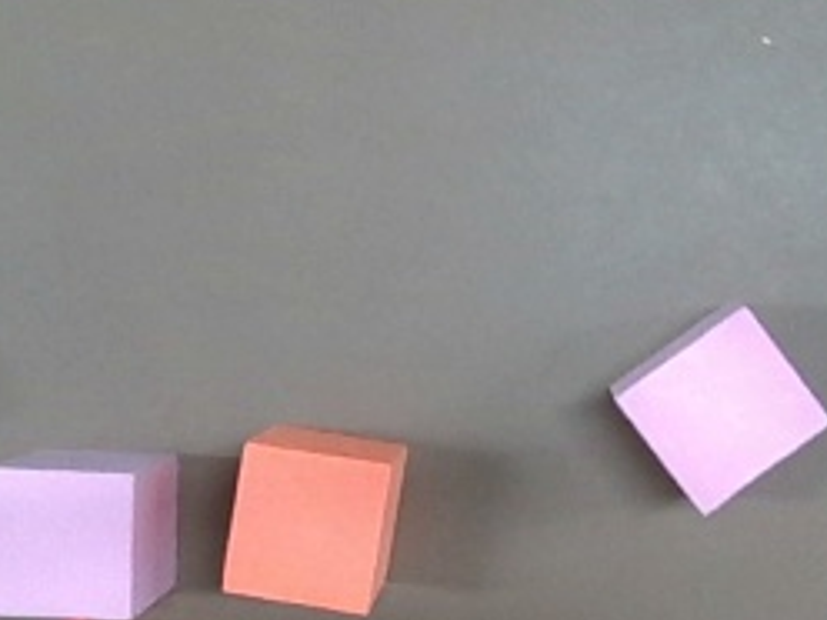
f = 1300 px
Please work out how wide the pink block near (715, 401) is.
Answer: 63 millimeters
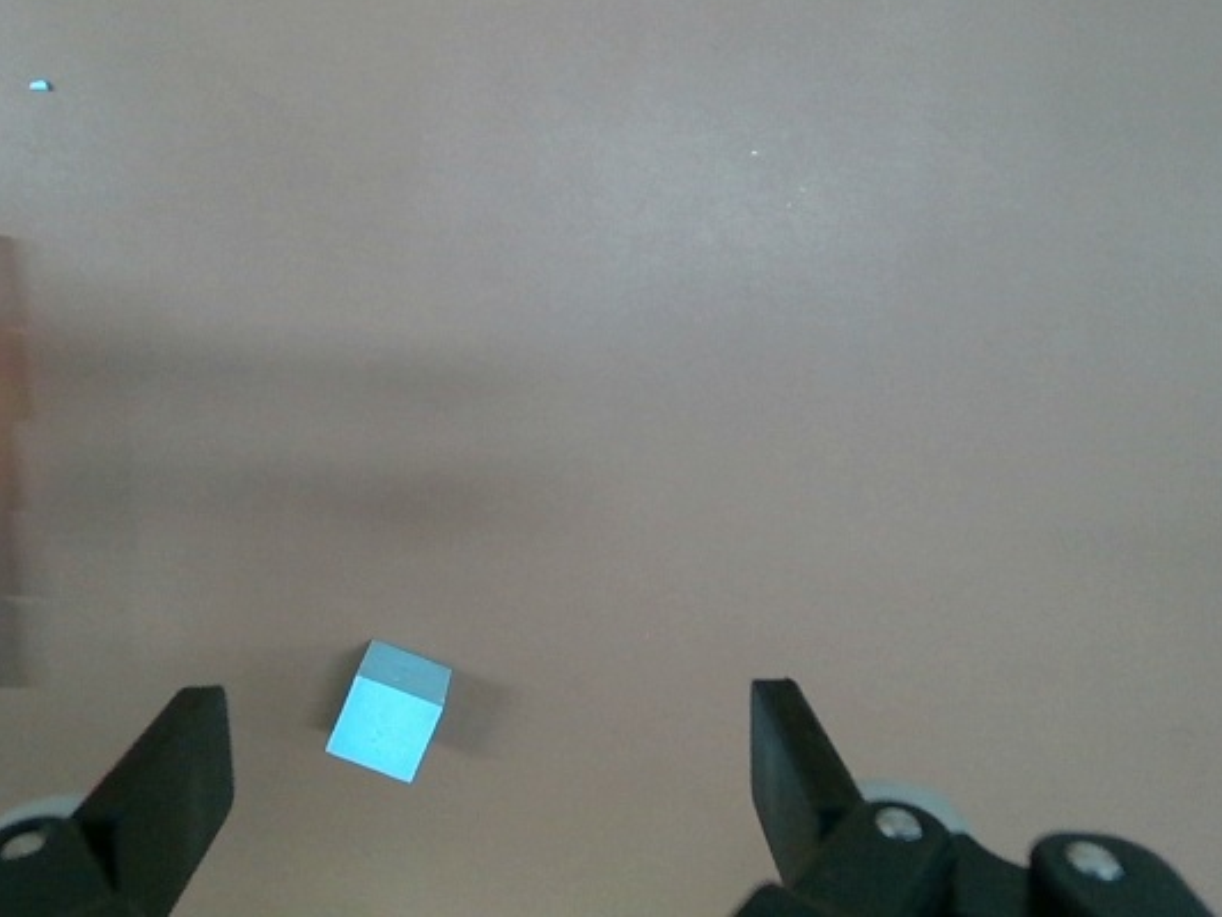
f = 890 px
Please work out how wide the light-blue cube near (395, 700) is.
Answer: 60 millimeters
